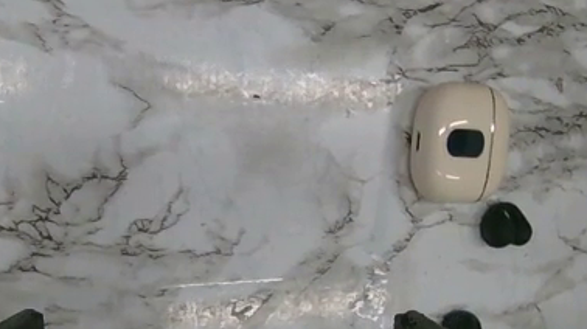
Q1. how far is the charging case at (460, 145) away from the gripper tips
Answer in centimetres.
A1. About 16.2 cm from the charging case at (460, 145).

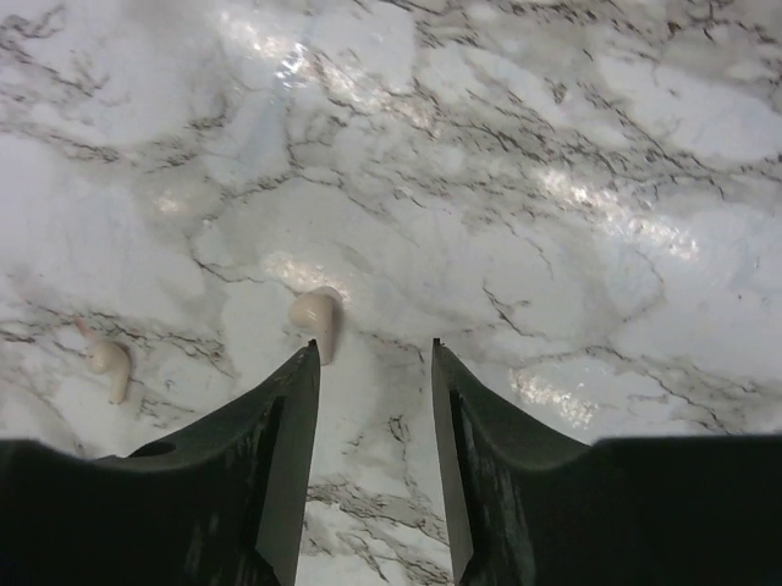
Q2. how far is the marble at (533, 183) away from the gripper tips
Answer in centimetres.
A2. About 9.3 cm from the marble at (533, 183).

